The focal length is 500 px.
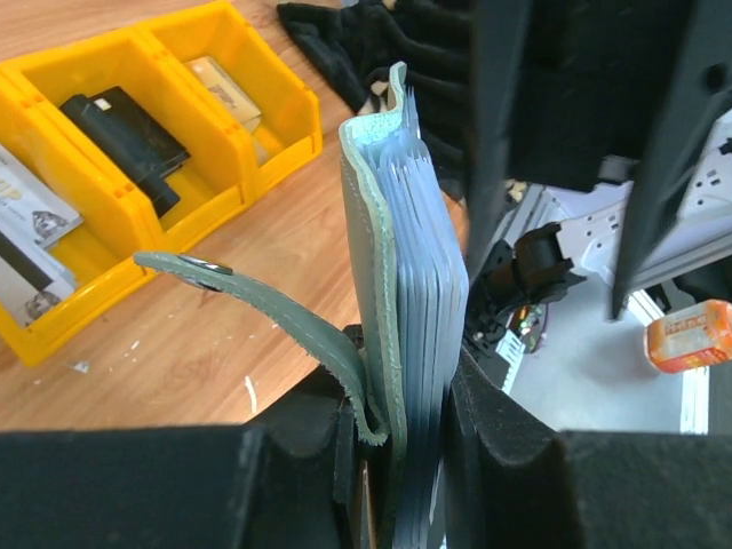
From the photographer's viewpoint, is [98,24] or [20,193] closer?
[20,193]

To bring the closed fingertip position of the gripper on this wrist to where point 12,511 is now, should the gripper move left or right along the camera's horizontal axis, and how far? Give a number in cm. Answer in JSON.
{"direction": "left", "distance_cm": 3.6}

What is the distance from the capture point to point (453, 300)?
0.085 metres

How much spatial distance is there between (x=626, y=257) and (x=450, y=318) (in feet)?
0.301

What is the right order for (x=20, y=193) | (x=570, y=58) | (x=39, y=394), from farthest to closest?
1. (x=20, y=193)
2. (x=39, y=394)
3. (x=570, y=58)

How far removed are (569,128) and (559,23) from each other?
1.61 inches

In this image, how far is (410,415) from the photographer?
0.294ft

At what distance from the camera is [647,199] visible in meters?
0.146

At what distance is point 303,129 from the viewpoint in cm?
57.2

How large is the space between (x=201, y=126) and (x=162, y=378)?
0.754 ft

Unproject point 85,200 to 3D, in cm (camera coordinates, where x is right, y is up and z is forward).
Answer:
(-22.2, 5.9, 41.5)

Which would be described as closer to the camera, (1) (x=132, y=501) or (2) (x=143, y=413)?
(1) (x=132, y=501)

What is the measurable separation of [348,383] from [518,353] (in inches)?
25.00

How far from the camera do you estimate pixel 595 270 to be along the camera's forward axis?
54.9cm

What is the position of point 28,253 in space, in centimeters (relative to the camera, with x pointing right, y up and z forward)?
(-25.1, 1.6, 39.2)

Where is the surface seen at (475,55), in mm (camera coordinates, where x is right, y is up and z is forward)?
(39, 77, 172)

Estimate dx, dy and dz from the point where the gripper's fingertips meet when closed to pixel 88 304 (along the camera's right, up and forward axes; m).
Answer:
(-0.221, -0.003, 0.241)

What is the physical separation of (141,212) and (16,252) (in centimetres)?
9.1

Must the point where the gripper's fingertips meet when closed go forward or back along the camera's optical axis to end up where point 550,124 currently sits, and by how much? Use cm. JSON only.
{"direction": "forward", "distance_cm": 4.7}

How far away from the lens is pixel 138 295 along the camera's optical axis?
0.448 m

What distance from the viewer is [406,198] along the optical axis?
86 mm

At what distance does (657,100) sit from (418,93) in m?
0.502

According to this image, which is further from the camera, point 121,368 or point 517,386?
point 517,386

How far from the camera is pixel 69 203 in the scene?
430mm

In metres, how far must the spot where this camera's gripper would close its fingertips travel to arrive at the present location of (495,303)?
0.539

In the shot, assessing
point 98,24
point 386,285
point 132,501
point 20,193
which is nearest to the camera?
point 132,501

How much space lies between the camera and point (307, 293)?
539 millimetres
